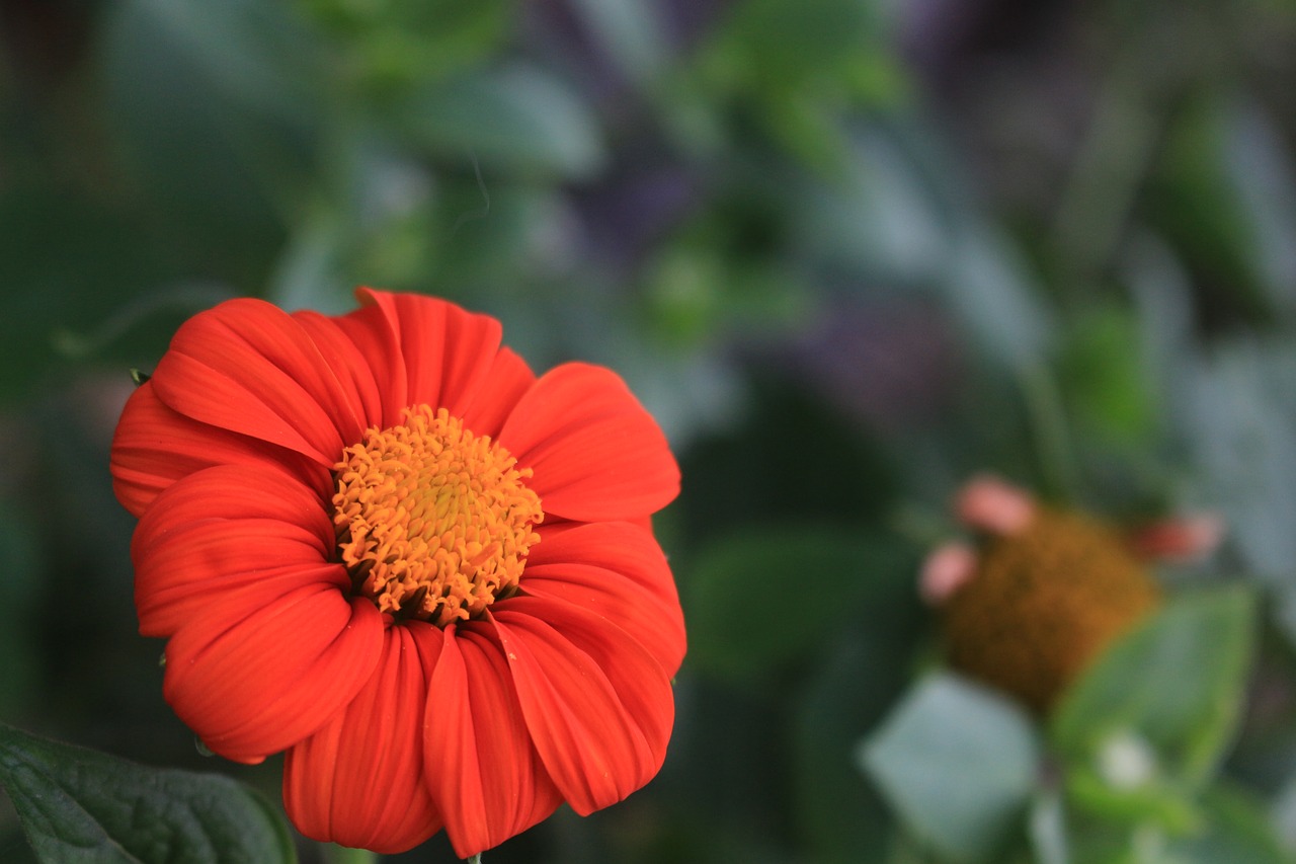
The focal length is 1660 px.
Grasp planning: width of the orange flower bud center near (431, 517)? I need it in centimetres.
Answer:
2.2
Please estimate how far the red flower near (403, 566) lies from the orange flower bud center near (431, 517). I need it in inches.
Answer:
0.3
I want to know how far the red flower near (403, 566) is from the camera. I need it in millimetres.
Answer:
172
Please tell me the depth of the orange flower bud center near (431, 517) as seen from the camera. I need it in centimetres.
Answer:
17.6
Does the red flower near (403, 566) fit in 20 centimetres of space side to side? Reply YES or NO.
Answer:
YES
